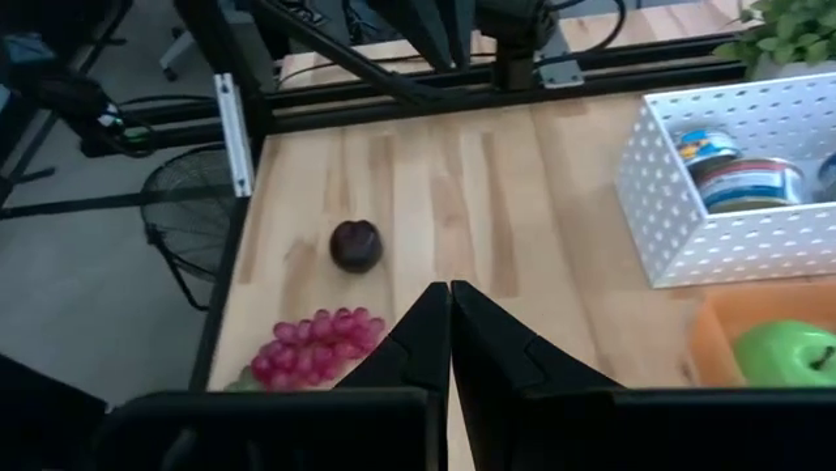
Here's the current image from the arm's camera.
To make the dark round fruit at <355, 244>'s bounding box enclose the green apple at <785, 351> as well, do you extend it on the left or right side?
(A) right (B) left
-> (A) right
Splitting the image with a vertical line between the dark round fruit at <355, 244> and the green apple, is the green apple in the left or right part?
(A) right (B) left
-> (A) right
